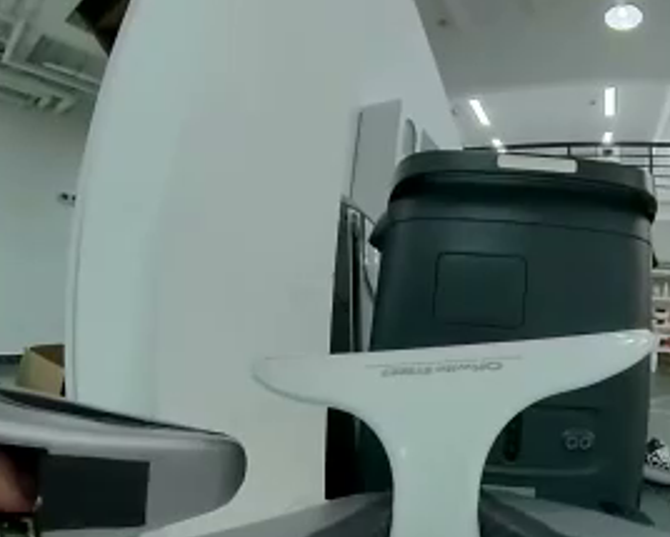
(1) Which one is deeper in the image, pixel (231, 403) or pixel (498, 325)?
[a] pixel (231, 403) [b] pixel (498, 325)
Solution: b
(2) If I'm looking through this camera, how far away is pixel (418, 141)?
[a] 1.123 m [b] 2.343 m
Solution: b
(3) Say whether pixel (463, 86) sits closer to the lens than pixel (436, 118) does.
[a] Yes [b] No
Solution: b
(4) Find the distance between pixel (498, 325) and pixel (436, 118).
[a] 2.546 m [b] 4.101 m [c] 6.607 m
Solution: a
